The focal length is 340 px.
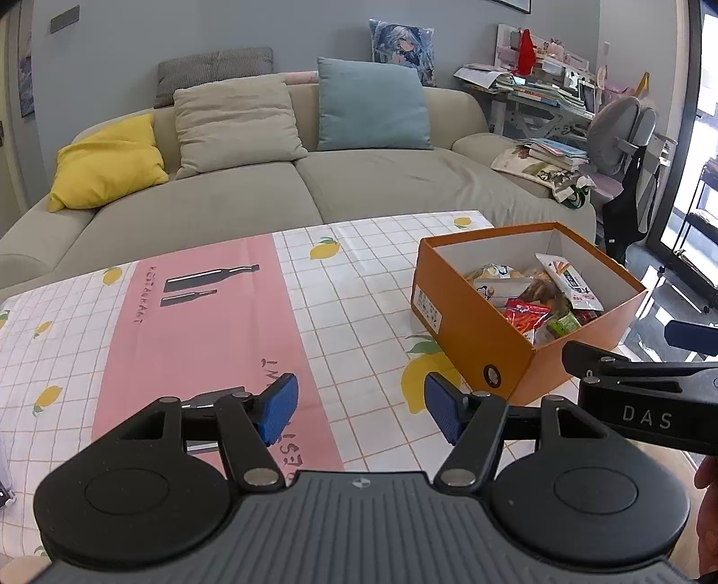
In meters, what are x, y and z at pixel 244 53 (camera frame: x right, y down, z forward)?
(-0.480, -1.016, 1.033)

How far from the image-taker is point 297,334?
0.44 m

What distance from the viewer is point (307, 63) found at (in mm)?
1187

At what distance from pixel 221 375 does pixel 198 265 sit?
0.28 m

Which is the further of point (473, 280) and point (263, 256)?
point (263, 256)

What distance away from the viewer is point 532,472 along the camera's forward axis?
56 mm

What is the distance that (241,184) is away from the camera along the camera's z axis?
0.85 metres

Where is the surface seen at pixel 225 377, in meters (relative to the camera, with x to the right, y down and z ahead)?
(-0.164, 0.091, 0.373)

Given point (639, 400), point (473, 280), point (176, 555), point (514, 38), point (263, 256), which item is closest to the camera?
point (176, 555)

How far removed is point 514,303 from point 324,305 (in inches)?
10.60

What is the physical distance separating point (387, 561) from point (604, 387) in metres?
0.11

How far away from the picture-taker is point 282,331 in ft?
1.44

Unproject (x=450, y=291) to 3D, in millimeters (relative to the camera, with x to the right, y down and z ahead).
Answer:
(102, -11, 375)

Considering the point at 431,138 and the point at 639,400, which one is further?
the point at 431,138

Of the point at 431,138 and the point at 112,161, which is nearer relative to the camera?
the point at 112,161

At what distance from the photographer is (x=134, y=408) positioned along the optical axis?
32.1cm

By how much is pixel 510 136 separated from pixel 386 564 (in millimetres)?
1873

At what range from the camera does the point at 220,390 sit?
1.172ft

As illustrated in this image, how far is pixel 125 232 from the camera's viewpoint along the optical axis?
2.177 feet

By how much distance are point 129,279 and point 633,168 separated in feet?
5.53

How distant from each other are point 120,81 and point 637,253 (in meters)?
3.02

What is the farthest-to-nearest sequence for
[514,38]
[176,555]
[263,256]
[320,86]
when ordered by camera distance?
[514,38] → [320,86] → [263,256] → [176,555]

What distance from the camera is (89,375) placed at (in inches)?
13.64
